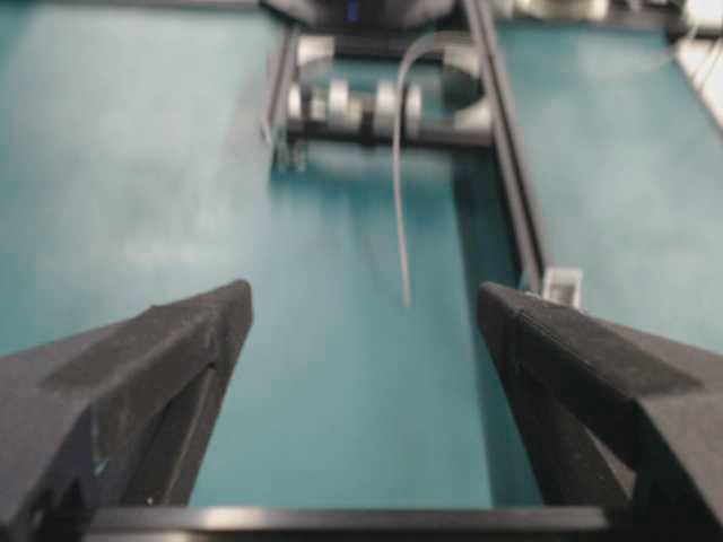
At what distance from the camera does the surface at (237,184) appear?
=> 523 mm.
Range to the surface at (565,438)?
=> 132 mm.
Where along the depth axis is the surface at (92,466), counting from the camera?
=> 89 mm.
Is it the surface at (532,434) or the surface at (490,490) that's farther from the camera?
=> The surface at (490,490).
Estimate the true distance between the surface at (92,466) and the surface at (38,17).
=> 717 mm.
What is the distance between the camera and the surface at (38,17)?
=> 697 mm.
